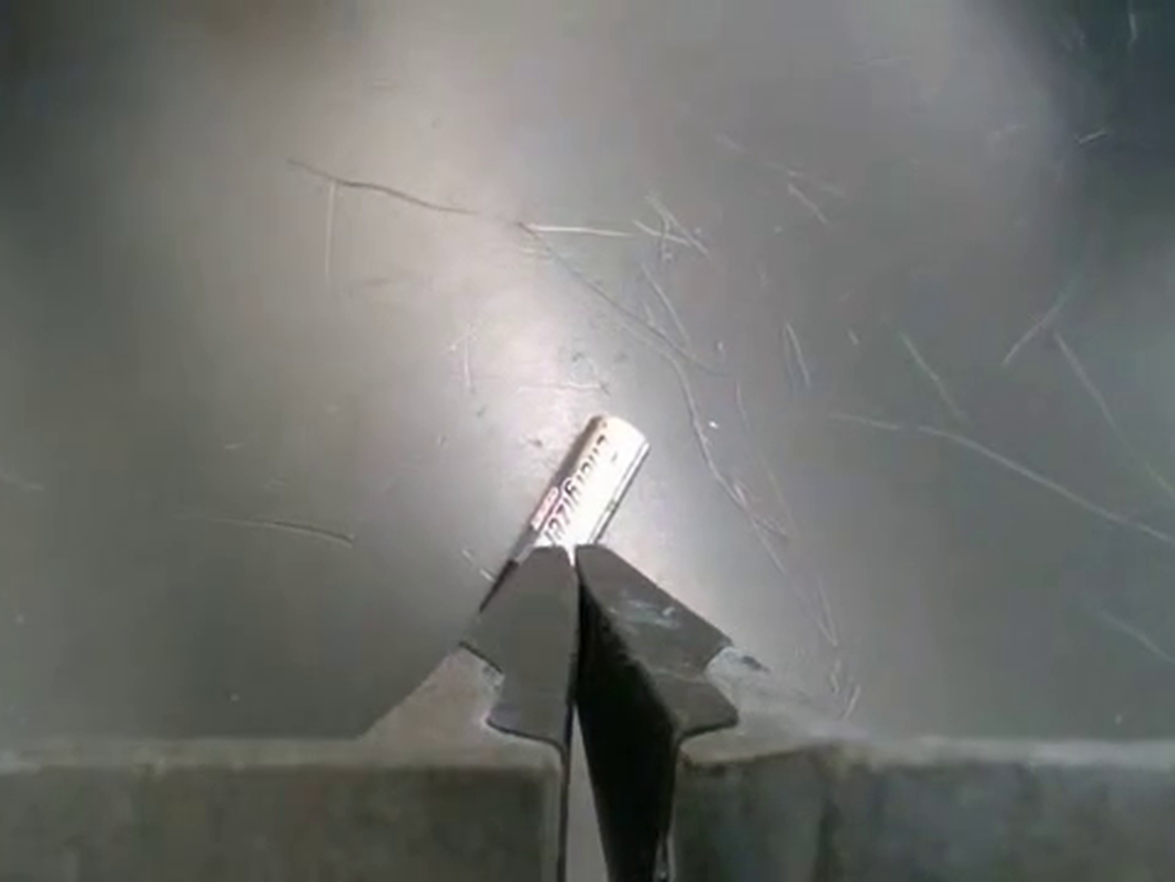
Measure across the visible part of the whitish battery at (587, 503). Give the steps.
Actual size ≈ 1.4 cm
Edges: (552, 483), (611, 517)
Size in the image = √((611 - 552)² + (517 - 483)²) = 68 px
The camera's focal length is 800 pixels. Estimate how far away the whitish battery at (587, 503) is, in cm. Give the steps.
Distance from the camera = focal length · actual size / size in the image = 800 · 1.4 / 68 = 16.5 cm
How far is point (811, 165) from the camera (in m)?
0.20
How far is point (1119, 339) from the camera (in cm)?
18.9
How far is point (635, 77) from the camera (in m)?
0.20
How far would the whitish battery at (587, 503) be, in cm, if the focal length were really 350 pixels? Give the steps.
Distance from the camera = focal length · actual size / size in the image = 350 · 1.4 / 68 = 7.2 cm
